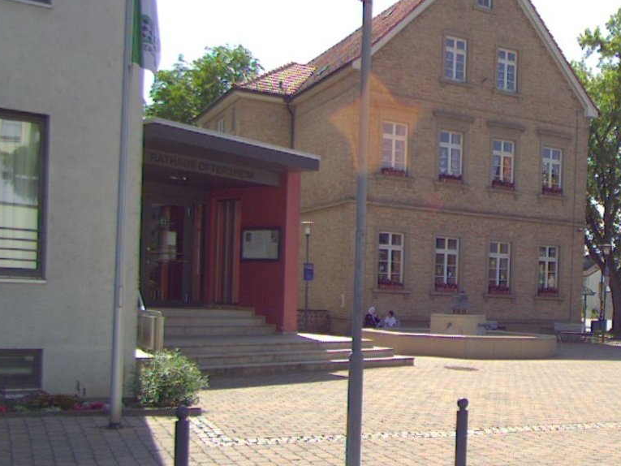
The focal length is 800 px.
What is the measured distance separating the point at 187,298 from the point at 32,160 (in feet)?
29.9

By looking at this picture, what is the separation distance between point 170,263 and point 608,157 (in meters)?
25.2

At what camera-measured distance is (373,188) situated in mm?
30681

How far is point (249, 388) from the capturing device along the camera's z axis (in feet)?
38.7

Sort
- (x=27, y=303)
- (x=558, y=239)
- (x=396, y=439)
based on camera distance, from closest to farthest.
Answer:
(x=396, y=439), (x=27, y=303), (x=558, y=239)

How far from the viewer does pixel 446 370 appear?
15187mm

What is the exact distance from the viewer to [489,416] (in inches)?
383

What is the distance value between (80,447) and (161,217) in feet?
39.2

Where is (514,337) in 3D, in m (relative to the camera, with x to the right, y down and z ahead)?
(5.76, 2.80, 21.95)

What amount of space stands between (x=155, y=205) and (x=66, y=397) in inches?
504

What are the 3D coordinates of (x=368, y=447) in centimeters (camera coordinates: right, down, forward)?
(57, 204, 781)

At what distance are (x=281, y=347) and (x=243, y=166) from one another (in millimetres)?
4482

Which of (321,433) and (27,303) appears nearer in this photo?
(321,433)

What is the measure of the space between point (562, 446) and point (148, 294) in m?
12.6

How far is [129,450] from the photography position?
24.6ft

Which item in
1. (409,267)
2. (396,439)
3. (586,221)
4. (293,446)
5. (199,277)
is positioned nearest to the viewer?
(293,446)

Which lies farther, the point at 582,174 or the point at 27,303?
the point at 582,174

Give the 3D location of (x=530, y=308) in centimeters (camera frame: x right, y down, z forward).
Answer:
(935, 300, 3298)

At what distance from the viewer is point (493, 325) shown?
26577mm

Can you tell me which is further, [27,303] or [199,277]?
[199,277]

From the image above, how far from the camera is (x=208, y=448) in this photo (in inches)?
303

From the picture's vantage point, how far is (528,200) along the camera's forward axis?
33136mm

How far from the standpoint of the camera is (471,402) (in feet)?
36.2
